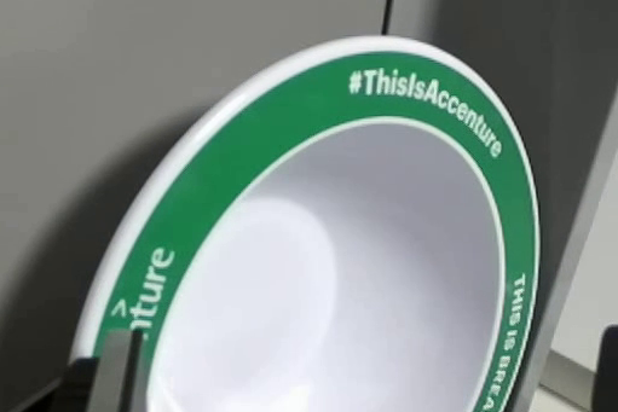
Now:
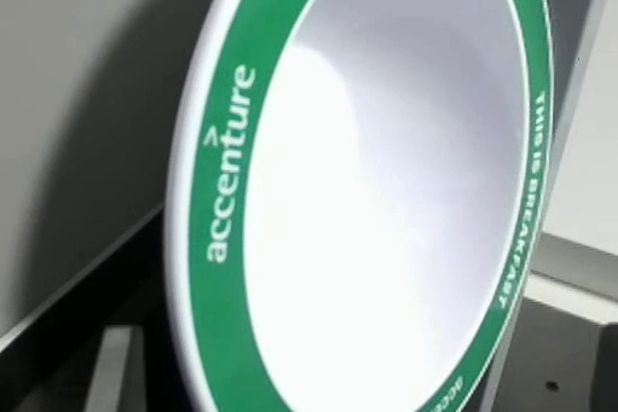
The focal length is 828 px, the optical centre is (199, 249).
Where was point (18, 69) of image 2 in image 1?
out of view
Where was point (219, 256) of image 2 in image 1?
hidden
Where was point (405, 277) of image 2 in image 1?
[379, 404]
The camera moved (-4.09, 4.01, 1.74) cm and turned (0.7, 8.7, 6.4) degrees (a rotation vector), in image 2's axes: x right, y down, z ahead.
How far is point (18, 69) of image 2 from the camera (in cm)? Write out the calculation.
Same point in image 1: out of view, so can't triangulate
Depth: about 15.8 cm
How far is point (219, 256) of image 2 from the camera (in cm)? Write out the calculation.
Same point in image 1: hidden, so can't triangulate
Depth: about 15.6 cm
